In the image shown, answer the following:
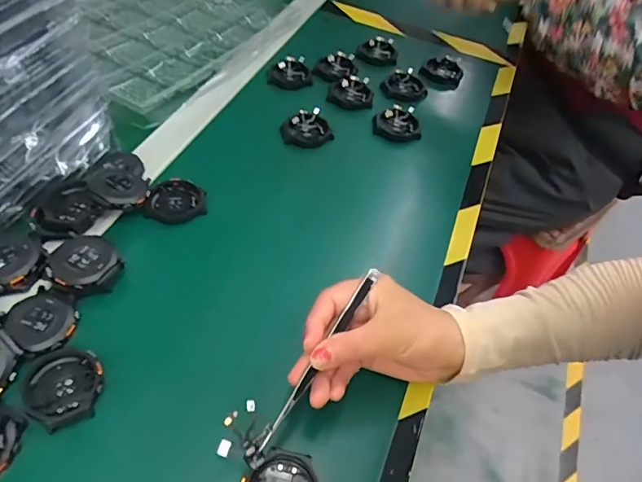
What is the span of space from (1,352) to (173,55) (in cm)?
42.6

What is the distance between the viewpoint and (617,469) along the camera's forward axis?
112.1cm

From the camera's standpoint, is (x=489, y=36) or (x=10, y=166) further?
(x=489, y=36)

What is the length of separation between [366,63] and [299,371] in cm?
48.2

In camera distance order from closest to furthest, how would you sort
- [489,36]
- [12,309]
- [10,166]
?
[12,309]
[10,166]
[489,36]

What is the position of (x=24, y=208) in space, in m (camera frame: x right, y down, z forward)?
(-0.259, -0.028, 0.421)

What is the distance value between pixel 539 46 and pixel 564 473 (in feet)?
3.174

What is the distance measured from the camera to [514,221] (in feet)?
2.940

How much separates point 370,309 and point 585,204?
2.302ft

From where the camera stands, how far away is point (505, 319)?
343 millimetres

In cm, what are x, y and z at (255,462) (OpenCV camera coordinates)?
(-3.9, 13.1, 28.4)

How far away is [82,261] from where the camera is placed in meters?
0.373

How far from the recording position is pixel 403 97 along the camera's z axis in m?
0.607

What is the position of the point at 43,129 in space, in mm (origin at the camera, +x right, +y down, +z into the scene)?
(-237, -96, 410)

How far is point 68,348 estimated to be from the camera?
344 millimetres

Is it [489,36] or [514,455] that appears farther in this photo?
[514,455]

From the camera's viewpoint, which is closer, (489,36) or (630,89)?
(630,89)

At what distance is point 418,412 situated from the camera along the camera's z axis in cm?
34.2

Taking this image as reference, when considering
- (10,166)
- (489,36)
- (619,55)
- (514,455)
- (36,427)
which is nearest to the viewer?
(36,427)

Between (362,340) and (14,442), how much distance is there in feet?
0.736

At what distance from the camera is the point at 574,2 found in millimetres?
560

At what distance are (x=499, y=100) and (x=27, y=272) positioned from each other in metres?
0.601

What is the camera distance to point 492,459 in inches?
42.67
